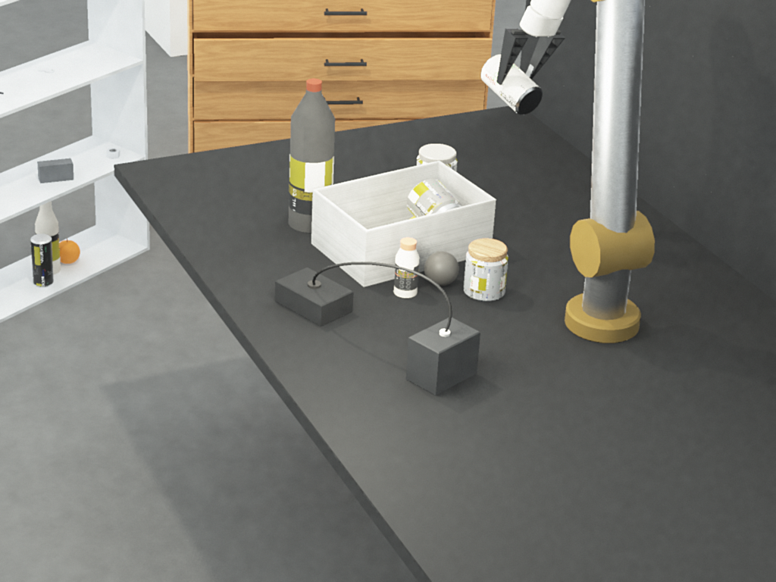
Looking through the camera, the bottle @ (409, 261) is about three hundred twenty centimetres away.
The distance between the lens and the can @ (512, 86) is three hundred thirty-one centimetres.
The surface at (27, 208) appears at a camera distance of four hundred twenty-three centimetres.
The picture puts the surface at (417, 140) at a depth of three hundred eighty-seven centimetres.
